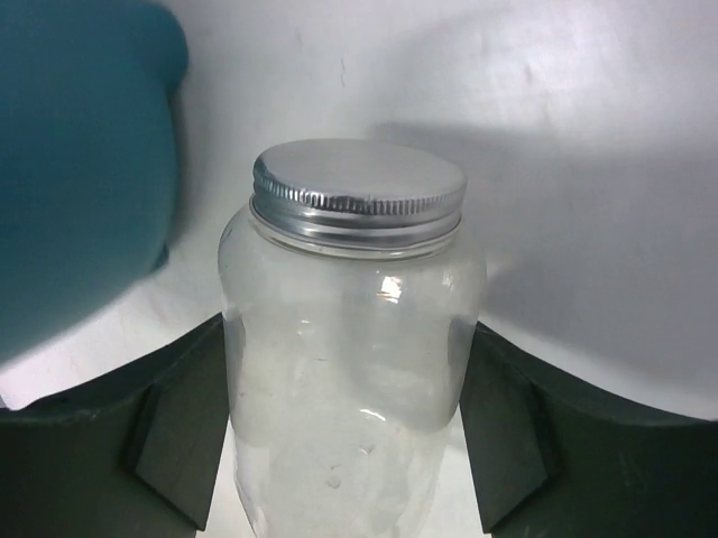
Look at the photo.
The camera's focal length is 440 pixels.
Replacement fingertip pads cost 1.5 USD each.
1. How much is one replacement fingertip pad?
1.5 USD
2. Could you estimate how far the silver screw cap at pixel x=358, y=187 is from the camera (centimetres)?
9.5
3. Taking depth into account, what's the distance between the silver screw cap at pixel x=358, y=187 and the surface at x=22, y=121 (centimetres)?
10.9
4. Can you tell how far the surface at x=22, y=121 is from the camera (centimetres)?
13.0
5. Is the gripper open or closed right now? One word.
Closed
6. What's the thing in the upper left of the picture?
It's a smooth teal object with rounded edges, only partly in view.
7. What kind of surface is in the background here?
It's a plain white or light grey surface with a few small marks.
